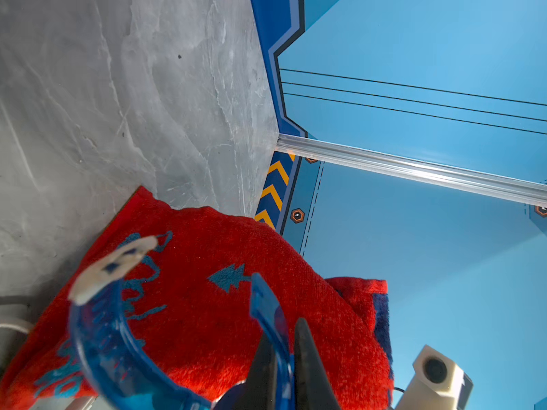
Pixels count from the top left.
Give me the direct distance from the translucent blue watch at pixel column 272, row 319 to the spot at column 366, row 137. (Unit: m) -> I'd say 0.671 meters.
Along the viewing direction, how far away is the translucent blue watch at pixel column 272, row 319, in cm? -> 9.0 centimeters or so.
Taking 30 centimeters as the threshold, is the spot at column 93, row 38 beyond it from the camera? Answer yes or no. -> no
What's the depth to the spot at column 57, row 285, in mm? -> Somewhere near 189 millimeters.
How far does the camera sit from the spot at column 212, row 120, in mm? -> I'd say 338 millimeters.
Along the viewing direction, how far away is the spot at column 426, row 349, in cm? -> The depth is 23.3 centimeters.
